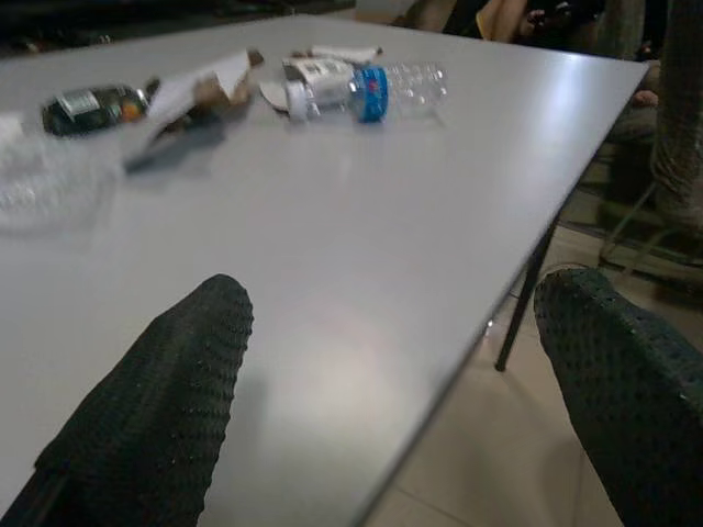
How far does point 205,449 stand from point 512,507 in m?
0.925

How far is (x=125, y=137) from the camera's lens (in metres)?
0.386

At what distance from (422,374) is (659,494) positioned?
4.96 inches

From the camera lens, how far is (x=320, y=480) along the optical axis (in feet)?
0.488

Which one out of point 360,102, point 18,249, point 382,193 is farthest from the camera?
point 360,102

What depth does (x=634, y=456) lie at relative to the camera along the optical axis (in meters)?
0.067

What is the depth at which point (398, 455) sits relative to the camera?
0.158 metres

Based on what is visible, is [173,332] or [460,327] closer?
[173,332]

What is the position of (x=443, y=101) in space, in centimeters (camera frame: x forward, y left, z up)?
(48.8, -9.9, 17.7)

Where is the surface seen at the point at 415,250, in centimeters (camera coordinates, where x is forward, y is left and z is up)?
(25.9, -3.6, 0.6)

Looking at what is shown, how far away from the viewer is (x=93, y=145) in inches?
14.67

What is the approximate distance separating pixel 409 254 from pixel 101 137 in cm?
30.2

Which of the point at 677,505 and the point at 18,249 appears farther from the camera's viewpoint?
the point at 18,249

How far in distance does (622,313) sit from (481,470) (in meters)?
0.927

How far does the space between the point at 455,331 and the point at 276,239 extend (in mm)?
118

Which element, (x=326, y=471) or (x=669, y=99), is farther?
(x=669, y=99)

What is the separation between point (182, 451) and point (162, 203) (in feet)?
0.861

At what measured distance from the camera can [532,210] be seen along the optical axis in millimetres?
302

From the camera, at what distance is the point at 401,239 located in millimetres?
268

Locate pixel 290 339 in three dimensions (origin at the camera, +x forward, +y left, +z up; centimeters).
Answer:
(20.0, 2.8, -3.5)

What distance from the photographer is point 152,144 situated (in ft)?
1.087

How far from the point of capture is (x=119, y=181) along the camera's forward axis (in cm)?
32.0

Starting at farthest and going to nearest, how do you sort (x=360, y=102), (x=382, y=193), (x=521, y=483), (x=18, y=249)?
(x=521, y=483) > (x=360, y=102) > (x=382, y=193) > (x=18, y=249)
